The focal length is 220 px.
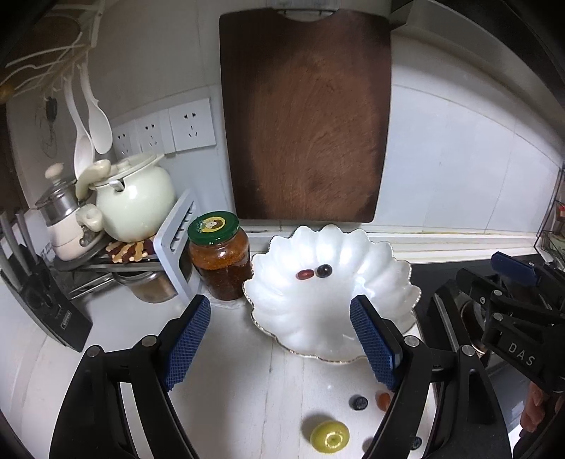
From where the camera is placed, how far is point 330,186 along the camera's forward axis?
1.198ft

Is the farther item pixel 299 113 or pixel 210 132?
pixel 210 132

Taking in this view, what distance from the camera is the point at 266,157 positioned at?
0.34 meters

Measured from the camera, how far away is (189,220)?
378 millimetres

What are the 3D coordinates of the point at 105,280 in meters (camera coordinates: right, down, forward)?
(-0.374, 0.087, 0.349)

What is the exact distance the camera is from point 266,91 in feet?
0.90

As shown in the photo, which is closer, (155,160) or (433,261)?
(155,160)

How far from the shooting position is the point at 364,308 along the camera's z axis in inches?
3.89

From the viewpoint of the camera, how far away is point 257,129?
1.033ft

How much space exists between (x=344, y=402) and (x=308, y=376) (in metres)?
0.07

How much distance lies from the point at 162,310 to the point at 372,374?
392mm

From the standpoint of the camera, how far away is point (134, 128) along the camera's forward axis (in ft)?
1.07

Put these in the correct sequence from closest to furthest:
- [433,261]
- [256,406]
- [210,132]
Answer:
[256,406], [210,132], [433,261]

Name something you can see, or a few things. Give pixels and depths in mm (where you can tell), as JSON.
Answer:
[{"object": "white scalloped bowl", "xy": [374, 282], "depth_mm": 383}, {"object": "green lid", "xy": [214, 228], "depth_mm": 319}, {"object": "yellow-green fruit", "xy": [329, 437]}, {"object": "red date", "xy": [304, 274], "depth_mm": 402}, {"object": "dark wooden cutting board", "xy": [304, 117], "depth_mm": 297}, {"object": "blueberry", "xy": [357, 403], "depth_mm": 218}]

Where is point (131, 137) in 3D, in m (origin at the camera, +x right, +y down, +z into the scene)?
(-0.310, -0.213, 0.336)

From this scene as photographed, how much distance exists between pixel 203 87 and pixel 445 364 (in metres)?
0.44

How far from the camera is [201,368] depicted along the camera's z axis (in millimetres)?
281

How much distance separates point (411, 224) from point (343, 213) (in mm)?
190
